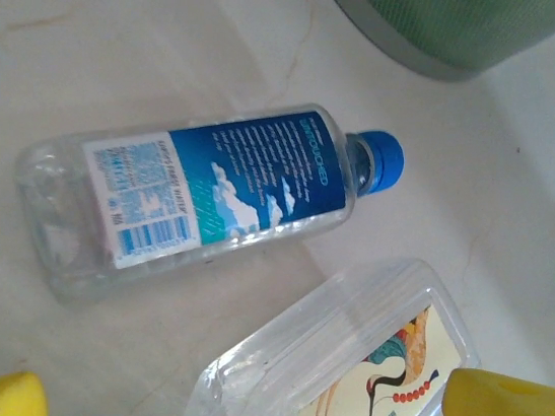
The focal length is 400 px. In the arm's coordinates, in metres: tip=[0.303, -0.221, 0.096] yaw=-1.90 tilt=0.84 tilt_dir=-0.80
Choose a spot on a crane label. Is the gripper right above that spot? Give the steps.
Crane label: pixel (337, 396)
Spot straight below the gripper: (156, 377)
Offset right in the picture ≈ 0.044 m
Offset up in the picture ≈ -0.004 m
Picture right, in the arm's axes = (cos(yaw), sin(yaw)) = (cos(-1.90), sin(-1.90)) = (-0.323, -0.946)
Picture up, in the arm's axes = (-sin(yaw), cos(yaw)) = (0.946, -0.323)
Move = offset right * picture right + offset up * picture up = 0.044 * (-0.323, -0.946) + (-0.004) * (0.946, -0.323) = (-0.018, -0.040) m
Target = tip + move = (0.303, -0.221) + (-0.018, -0.040) = (0.285, -0.261) m
Length of the move = sqrt((-0.018)^2 + (-0.040)^2) = 0.044 m
Lined up (within 0.02 m)? 0.044 >= 0.02, so no
